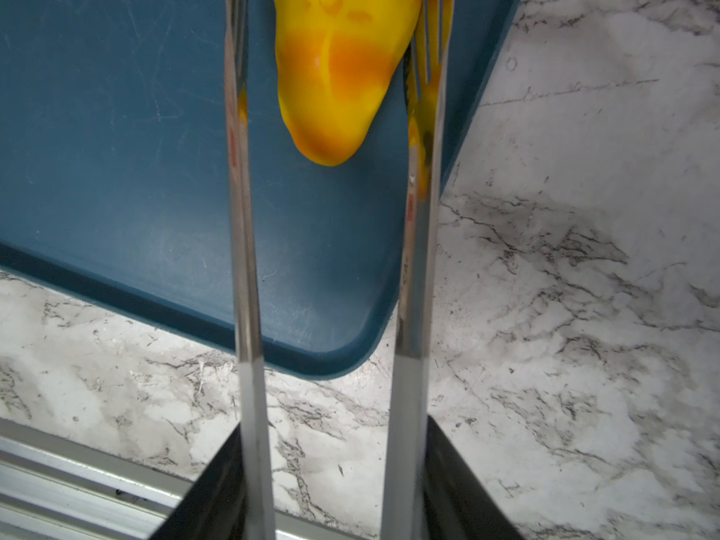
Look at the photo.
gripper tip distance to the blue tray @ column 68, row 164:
17.8 cm
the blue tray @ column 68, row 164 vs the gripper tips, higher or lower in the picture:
higher
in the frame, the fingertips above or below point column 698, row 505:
above
